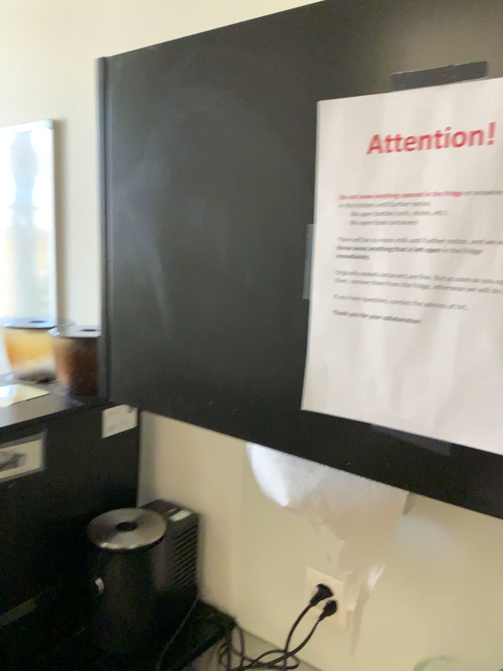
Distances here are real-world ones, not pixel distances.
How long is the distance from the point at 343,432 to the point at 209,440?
0.61 m

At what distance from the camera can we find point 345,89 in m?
0.52

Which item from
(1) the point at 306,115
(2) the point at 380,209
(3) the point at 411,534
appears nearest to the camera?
(2) the point at 380,209

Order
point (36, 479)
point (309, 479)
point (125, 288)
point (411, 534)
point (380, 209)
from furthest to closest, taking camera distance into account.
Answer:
point (36, 479), point (411, 534), point (309, 479), point (125, 288), point (380, 209)

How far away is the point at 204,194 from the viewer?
24.7 inches

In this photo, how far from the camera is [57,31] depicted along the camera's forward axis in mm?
1306

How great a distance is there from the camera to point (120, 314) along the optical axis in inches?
28.5

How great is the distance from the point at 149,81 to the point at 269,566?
2.91 feet

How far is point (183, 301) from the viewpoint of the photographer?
2.24ft

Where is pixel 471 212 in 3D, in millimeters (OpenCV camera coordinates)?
(180, -94, 456)

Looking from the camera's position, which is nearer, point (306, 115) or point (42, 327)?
point (306, 115)

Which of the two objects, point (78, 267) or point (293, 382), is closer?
point (293, 382)

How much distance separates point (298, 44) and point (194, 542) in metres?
0.93

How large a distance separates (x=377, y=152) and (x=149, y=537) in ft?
2.61

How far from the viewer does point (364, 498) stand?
0.76 m

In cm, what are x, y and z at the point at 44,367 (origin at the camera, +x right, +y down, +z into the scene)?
(-43, 8, 118)

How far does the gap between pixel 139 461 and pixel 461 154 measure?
3.18 ft

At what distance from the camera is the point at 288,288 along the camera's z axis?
1.90ft

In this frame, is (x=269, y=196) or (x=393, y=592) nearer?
(x=269, y=196)

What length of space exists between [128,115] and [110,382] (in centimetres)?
34

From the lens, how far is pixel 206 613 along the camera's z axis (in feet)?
3.63

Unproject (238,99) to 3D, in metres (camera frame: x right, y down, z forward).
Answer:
(-0.01, -0.24, 0.58)

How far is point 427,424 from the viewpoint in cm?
50
